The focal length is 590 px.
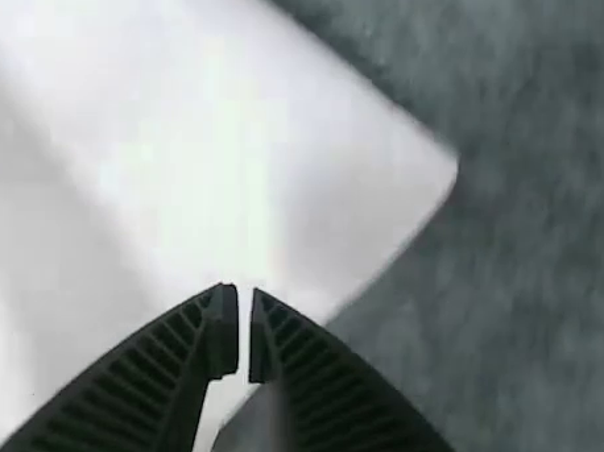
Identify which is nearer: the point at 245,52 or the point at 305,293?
the point at 245,52

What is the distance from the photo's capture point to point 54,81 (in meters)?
0.140

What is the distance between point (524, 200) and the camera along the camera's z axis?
0.162 metres

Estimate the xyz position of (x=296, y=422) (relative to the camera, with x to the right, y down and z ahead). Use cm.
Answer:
(-0.1, 2.9, 9.1)

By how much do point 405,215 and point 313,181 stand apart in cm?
2.7

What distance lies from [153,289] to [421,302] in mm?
75

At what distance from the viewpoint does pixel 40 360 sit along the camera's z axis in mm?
167

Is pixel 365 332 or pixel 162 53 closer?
pixel 162 53

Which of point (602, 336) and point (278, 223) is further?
point (602, 336)

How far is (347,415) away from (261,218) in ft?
0.246

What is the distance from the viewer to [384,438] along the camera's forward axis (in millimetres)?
87

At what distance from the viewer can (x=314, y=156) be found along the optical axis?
0.501 feet

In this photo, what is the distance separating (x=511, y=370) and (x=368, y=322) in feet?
0.155

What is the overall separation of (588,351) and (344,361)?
11.2 cm

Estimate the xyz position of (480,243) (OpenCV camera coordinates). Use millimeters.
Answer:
(49, 5, 166)

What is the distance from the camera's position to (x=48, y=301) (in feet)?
0.528

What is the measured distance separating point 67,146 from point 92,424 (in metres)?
0.082

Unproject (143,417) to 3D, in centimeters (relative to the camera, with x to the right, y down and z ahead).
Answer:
(-2.4, 2.9, 9.0)

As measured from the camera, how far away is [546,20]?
5.70 inches

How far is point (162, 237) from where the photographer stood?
6.19 inches

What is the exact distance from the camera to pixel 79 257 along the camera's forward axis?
0.157m
